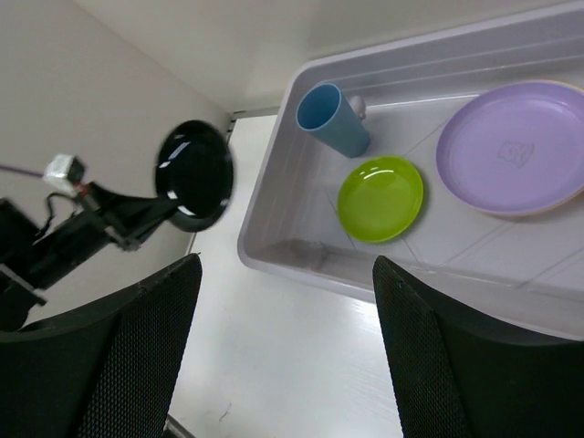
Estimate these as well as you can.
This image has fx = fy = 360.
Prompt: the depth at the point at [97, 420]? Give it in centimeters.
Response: 7.6 cm

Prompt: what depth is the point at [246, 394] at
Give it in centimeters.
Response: 63.9 cm

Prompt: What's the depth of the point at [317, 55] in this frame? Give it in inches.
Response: 25.5 in

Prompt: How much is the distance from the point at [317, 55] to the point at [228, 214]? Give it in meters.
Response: 0.394 m

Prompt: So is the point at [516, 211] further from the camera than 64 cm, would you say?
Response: no

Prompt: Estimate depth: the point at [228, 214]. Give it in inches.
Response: 32.7 in

